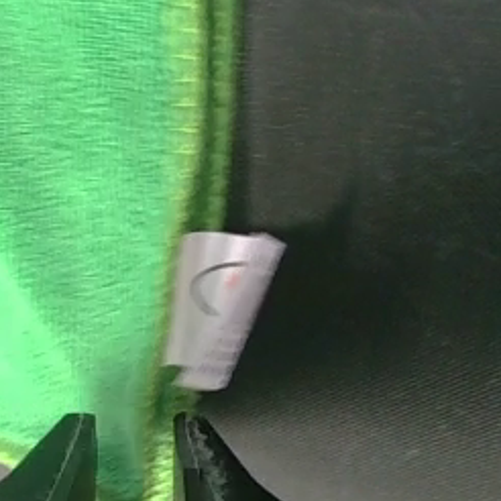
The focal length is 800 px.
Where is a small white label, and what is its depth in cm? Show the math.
Position in the image: (220, 310)
Endpoints: (174, 290), (253, 323)
Span in pixels = sqrt((253 - 174)^2 + (323 - 290)^2) = 86 px
Actual span: about 1.5 cm
Distance = focal length * actual span / span in pixels = 800 * 1.5 / 86 = 14.0 cm
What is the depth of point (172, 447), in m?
0.154
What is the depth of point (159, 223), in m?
0.129
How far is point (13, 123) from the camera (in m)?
0.131
